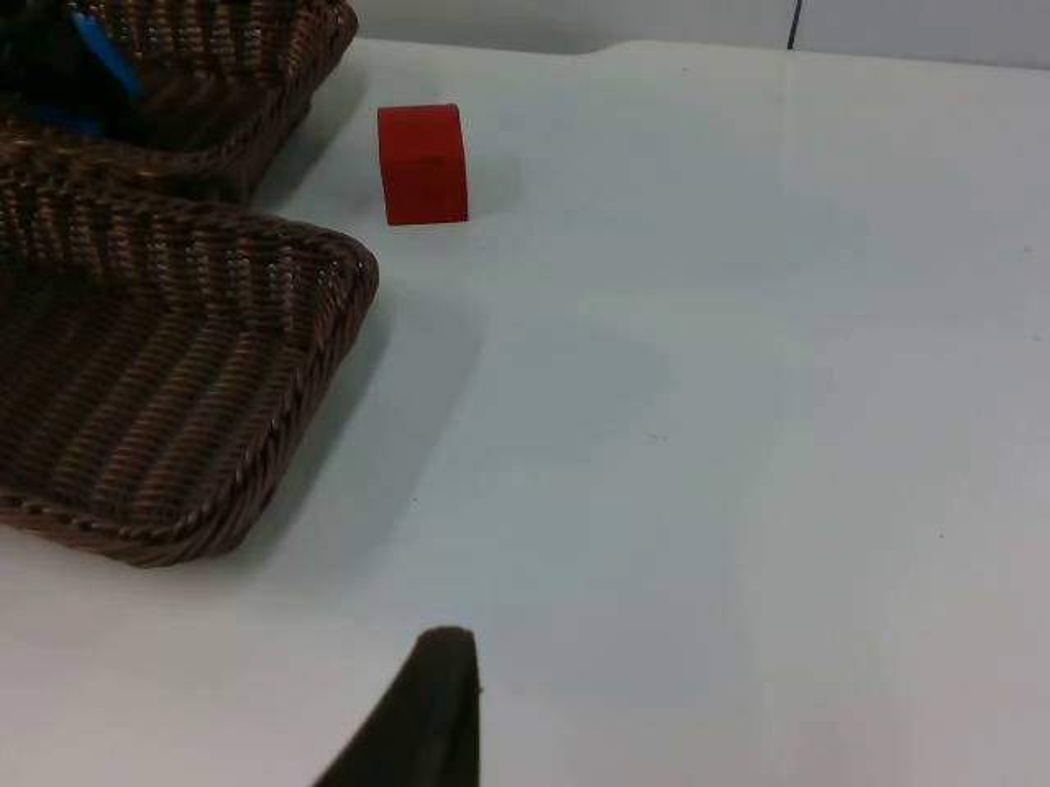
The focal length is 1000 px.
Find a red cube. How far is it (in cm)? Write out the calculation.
Pixel: (424, 161)
Opposite edges: (420, 105), (425, 223)
Size in pixels = √((425 − 420)² + (223 − 105)²) = 118 px
True size ≈ 6.7 cm
Depth = focal length × true size / size in pixels = 1000 × 6.7 / 118 = 56.8 cm
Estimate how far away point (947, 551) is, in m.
0.448
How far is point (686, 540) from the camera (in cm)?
45.3
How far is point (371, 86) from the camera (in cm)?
69.5
